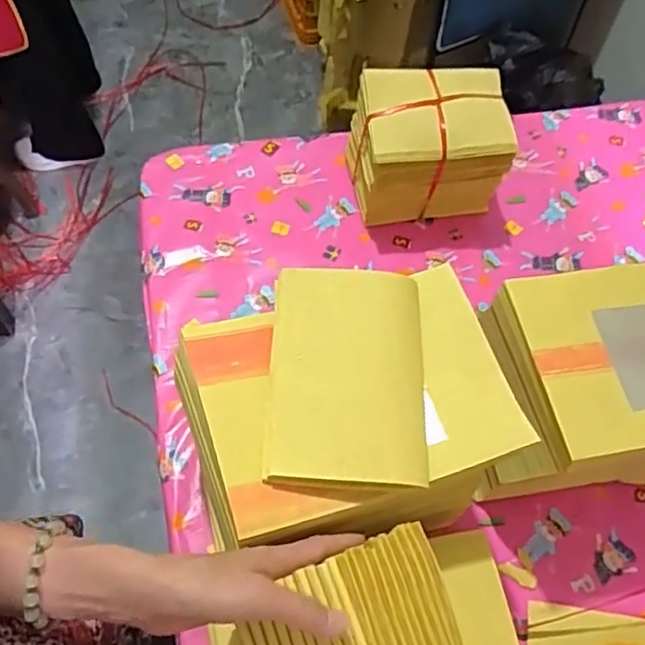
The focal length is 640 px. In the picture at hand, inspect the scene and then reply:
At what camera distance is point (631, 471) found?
25.35 inches

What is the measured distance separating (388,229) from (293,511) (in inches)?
17.90

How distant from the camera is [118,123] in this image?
1.822 metres

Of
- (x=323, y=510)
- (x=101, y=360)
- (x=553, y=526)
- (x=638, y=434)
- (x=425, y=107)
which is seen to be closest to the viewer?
(x=323, y=510)

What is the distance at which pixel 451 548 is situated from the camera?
1.749ft

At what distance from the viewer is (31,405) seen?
56.61 inches

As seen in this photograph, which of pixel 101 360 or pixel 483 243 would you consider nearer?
pixel 483 243

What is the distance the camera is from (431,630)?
398 mm

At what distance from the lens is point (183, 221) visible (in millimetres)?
783

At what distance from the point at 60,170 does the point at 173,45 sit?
549 millimetres

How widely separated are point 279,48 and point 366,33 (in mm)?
509

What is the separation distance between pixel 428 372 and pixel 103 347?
1.191m

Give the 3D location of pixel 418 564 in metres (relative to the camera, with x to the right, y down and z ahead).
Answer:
(0.063, 0.160, 0.417)

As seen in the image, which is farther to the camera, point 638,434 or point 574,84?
point 574,84

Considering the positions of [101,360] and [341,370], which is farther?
[101,360]

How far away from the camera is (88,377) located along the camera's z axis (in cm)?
149.2

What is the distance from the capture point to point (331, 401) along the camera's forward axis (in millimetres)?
475

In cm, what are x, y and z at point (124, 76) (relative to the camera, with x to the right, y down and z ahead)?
(-57.4, -71.2, 188.9)

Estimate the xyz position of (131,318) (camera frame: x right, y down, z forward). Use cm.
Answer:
(-46.7, -1.0, 156.2)

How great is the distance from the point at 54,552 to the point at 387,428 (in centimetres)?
23.5

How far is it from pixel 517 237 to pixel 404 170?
19.4 centimetres

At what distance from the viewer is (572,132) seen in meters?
0.890

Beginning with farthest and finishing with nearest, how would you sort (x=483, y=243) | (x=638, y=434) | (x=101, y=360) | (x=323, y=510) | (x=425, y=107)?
(x=101, y=360)
(x=483, y=243)
(x=425, y=107)
(x=638, y=434)
(x=323, y=510)
